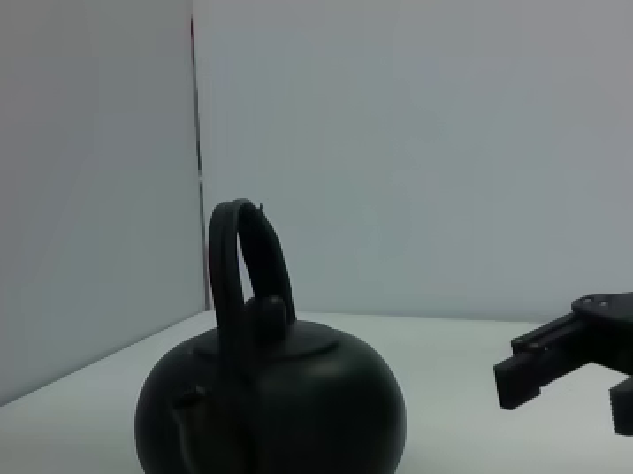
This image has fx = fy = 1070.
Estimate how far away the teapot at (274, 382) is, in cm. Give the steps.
Physical size ~ 11.7 cm
Endpoints: (179, 344), (404, 435)
Size in the image = sqrt((404 - 179)**2 + (435 - 344)**2) = 243 px
Depth = focal length * physical size / size in the image = 1070 * 11.7 / 243 = 51.5 cm
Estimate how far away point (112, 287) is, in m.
0.860
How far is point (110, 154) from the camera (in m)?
0.843
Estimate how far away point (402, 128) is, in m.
0.883
